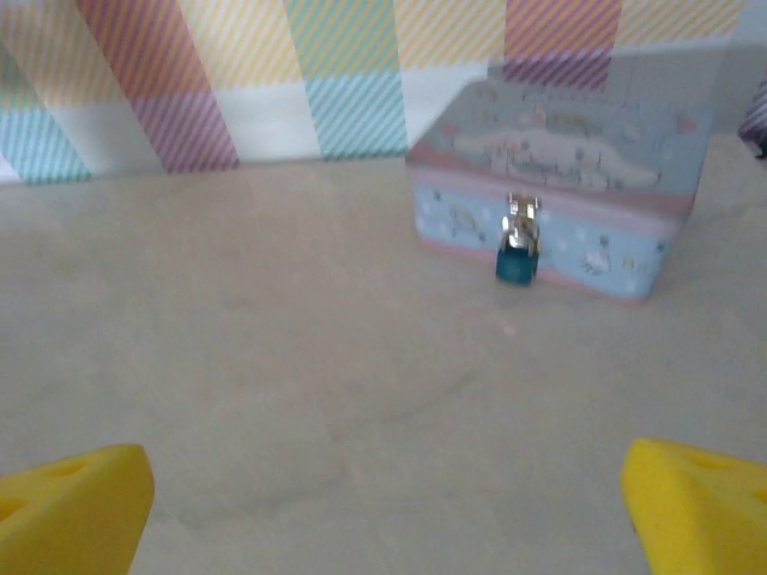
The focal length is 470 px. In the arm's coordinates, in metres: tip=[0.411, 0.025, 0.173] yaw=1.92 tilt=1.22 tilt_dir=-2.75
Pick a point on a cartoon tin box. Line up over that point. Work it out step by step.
Cartoon tin box: pixel (563, 157)
Spot straight below the gripper: below the picture
Offset right in the picture ≈ 0.107 m
Offset up in the picture ≈ 0.228 m
Picture right, in the arm's axes = (cos(yaw), sin(yaw)) = (cos(1.92), sin(1.92)) = (-0.342, 0.940)
Picture up, in the arm's axes = (-sin(yaw), cos(yaw)) = (-0.940, -0.342)
Move = offset right × picture right + offset up × picture up = 0.107 × (-0.342, 0.940) + 0.228 × (-0.940, -0.342) = (-0.251, 0.023) m
New position = tip + move = (0.411, 0.025) + (-0.251, 0.023) = (0.160, 0.048) m
Distance to move = √((-0.251)² + 0.023²) = 0.252 m
Lined up before moving (within 0.02 m)? 0.252 ≥ 0.02, so no
